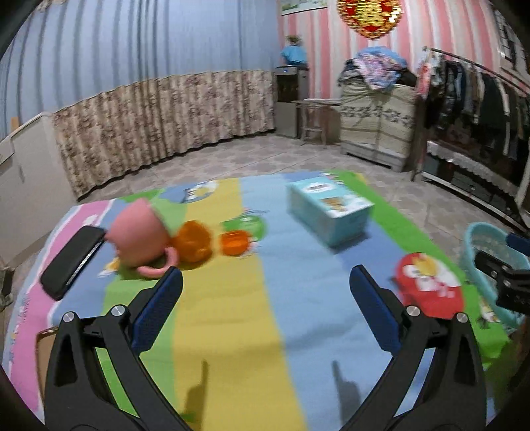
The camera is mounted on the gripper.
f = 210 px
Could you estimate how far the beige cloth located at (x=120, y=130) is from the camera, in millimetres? Approx. 1566 millimetres
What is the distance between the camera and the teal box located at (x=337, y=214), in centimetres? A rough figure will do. Approx. 23 centimetres
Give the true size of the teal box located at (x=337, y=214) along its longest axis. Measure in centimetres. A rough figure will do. Approx. 13 centimetres
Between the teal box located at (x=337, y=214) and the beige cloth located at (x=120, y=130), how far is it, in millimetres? Approx. 2193 millimetres
